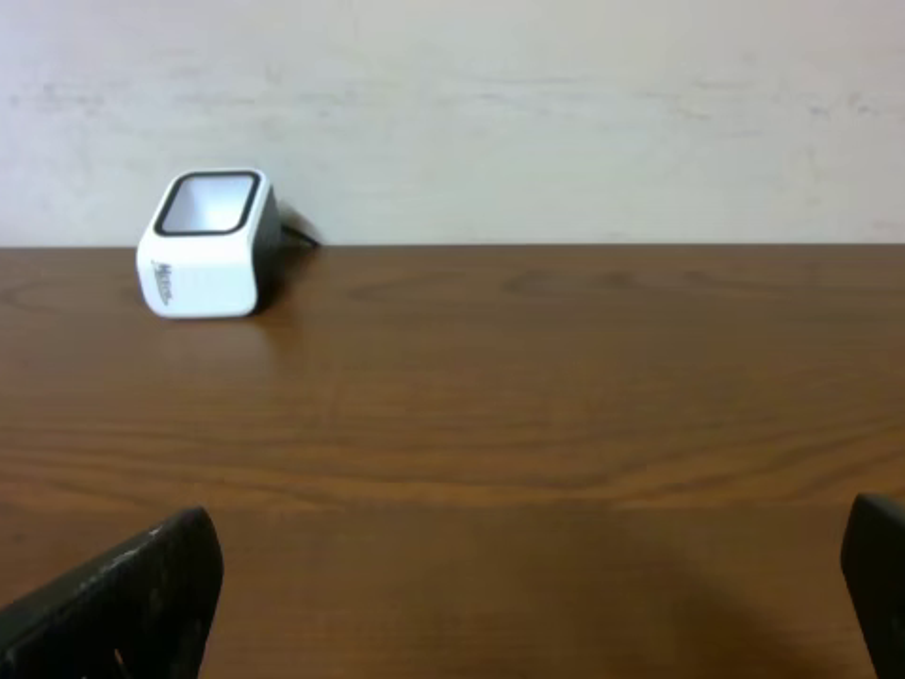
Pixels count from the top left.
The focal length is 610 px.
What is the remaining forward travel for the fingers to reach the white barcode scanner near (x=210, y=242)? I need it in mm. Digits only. 374
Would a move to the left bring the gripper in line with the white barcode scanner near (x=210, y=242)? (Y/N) Y
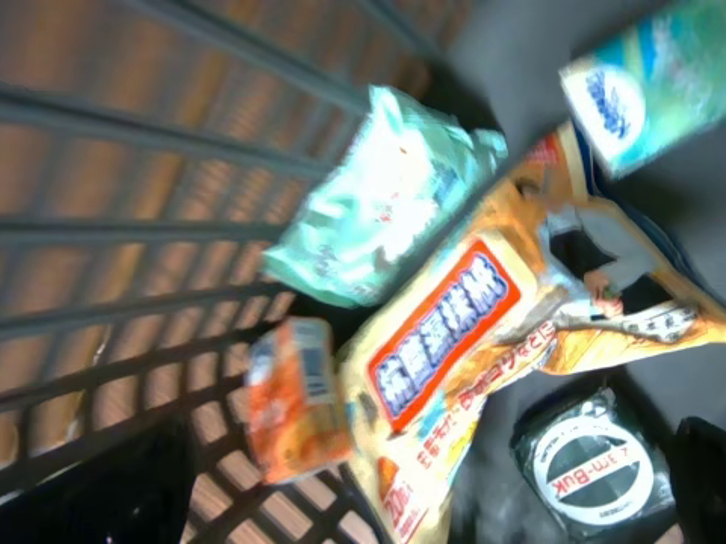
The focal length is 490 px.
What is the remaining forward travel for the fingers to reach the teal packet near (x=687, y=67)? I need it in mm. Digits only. 146
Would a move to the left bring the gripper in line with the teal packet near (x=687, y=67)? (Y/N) N
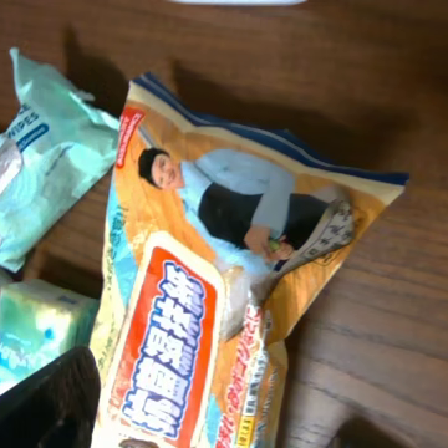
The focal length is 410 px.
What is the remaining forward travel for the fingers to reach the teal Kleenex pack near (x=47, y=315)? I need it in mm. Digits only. 97
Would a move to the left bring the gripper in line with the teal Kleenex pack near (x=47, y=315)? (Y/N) Y
